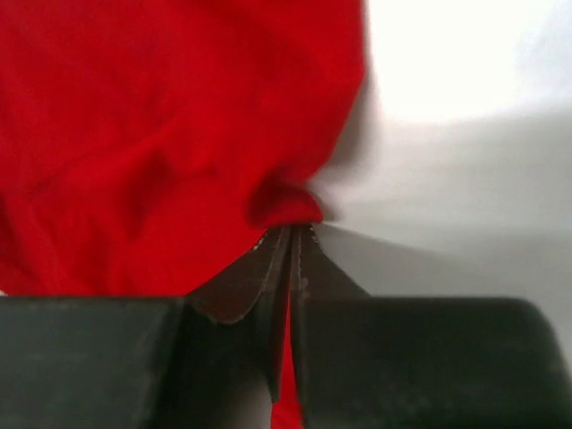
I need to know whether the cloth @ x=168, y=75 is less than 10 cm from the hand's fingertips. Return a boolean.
True
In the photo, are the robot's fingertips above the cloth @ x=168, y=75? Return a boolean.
False
